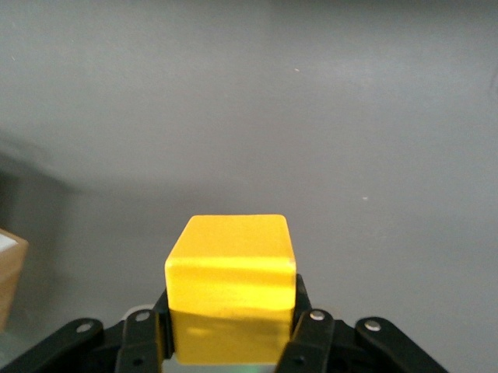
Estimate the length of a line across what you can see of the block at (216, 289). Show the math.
True span: about 5.1 cm
Opposite edges: (167, 290), (295, 288)
Span in pixels = sqrt((295 - 167)^2 + (290 - 288)^2) = 128 px
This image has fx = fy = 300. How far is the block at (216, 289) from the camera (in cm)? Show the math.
Depth = focal length * true span / span in pixels = 300 * 5.1 / 128 = 12.0 cm
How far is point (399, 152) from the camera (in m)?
0.522
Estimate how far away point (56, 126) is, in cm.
56.7
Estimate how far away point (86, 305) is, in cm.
67.0
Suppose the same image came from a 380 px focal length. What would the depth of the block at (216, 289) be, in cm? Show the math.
Depth = focal length * true span / span in pixels = 380 * 5.1 / 128 = 15.1 cm
